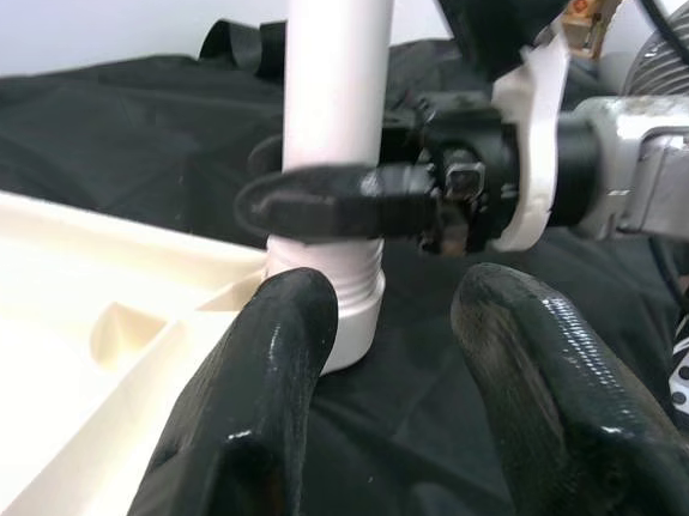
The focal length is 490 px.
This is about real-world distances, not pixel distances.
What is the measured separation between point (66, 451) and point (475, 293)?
126mm

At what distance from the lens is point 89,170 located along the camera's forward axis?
1.181ft

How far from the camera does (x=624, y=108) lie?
0.593 ft

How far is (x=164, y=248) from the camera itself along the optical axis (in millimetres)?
211

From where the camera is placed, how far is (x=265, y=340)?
6.8 cm

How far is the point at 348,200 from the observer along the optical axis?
15.8cm

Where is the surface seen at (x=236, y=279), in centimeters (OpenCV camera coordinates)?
(-4.7, 1.0, 21.0)

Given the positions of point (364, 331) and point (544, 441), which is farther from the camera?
point (364, 331)

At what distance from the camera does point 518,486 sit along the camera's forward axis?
0.071 meters

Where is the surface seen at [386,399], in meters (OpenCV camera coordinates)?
(0.018, 0.063, 0.215)

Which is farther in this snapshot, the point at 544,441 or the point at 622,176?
the point at 622,176

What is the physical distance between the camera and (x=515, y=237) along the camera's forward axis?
7.15 inches

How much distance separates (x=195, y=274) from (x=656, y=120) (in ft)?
0.636

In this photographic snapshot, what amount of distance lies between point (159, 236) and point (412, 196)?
0.114 m

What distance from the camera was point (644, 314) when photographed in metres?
0.268

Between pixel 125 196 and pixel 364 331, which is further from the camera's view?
pixel 125 196

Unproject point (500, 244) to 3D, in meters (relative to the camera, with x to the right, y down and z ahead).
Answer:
(0.060, -0.005, 0.188)

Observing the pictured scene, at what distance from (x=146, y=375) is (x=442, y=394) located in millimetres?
124

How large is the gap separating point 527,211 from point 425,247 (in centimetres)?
3.9

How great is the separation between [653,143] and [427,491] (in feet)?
0.507

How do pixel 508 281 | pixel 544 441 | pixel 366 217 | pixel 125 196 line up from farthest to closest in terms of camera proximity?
1. pixel 125 196
2. pixel 366 217
3. pixel 508 281
4. pixel 544 441

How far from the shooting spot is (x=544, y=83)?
0.524 ft

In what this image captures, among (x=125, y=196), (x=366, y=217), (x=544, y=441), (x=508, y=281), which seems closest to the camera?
(x=544, y=441)
